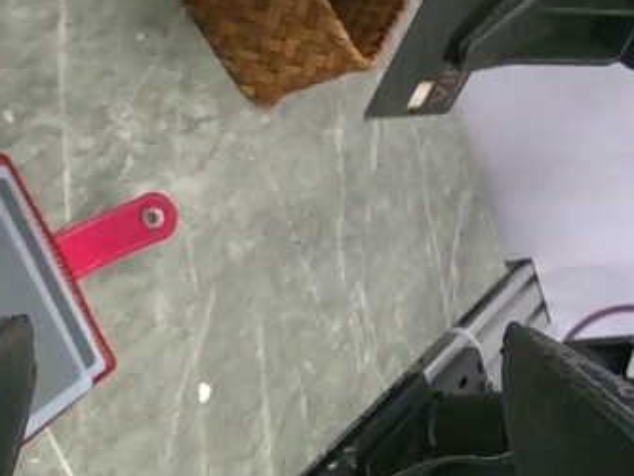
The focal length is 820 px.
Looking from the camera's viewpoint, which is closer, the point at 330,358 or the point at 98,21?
the point at 98,21

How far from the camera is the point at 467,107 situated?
0.777 metres

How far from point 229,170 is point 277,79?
0.192 ft

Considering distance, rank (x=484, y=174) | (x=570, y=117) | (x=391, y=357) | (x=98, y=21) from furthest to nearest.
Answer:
(x=484, y=174)
(x=570, y=117)
(x=391, y=357)
(x=98, y=21)

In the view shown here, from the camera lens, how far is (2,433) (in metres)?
0.133

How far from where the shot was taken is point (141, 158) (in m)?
0.402

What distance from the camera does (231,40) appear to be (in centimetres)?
45.5

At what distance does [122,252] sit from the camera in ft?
1.169

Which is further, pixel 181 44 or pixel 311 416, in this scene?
pixel 311 416

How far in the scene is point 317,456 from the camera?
0.475m

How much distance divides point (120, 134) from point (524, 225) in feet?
1.660

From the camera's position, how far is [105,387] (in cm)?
35.7

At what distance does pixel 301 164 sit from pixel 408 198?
0.450 ft

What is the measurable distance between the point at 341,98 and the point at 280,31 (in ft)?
0.452

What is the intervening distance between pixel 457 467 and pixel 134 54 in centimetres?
33.2

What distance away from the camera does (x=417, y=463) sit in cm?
53.6

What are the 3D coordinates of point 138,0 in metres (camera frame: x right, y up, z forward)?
(-0.092, 0.122, 0.420)

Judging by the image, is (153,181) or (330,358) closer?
(153,181)

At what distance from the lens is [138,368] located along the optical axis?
375mm

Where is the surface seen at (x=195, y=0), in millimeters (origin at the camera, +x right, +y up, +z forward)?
(-66, 128, 443)

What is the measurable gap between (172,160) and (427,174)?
0.973 ft

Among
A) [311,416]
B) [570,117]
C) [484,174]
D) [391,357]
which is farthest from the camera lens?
[484,174]

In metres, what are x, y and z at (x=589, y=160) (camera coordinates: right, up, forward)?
(0.247, 0.070, 0.753)
